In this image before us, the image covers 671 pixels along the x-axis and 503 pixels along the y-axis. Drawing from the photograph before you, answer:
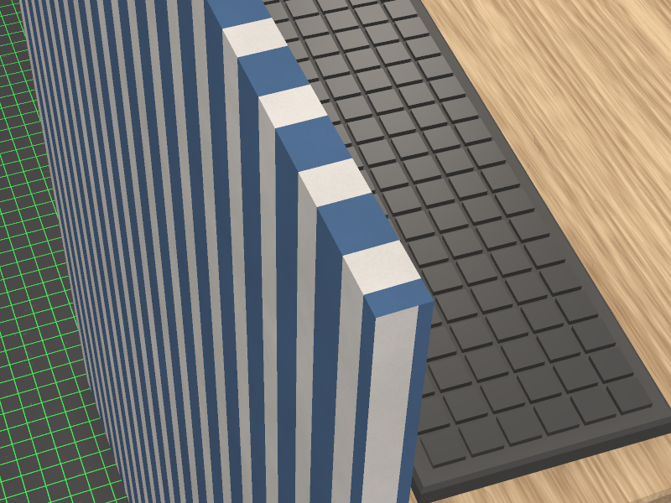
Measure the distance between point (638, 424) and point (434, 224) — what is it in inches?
6.04

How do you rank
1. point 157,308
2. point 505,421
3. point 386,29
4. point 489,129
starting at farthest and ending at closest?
point 157,308
point 386,29
point 489,129
point 505,421

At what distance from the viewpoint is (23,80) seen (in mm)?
1999

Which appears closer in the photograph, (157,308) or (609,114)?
(609,114)

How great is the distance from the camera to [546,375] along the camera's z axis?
2.146ft

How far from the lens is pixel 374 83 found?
0.791 meters

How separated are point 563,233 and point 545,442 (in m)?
0.134

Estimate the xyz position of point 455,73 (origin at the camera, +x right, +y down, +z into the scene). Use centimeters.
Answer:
(7.0, -10.4, 80.3)

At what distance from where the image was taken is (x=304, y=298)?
1.672ft

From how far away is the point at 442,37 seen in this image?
826 mm

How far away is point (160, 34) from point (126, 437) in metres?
0.779

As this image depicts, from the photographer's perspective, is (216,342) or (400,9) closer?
(216,342)

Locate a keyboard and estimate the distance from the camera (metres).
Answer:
(477, 255), 0.709 metres

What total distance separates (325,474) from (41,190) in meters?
1.366

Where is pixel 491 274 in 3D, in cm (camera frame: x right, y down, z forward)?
(7.9, 1.2, 69.6)

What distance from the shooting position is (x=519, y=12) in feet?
2.838

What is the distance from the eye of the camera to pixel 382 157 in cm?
75.1

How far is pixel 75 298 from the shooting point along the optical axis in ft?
4.912
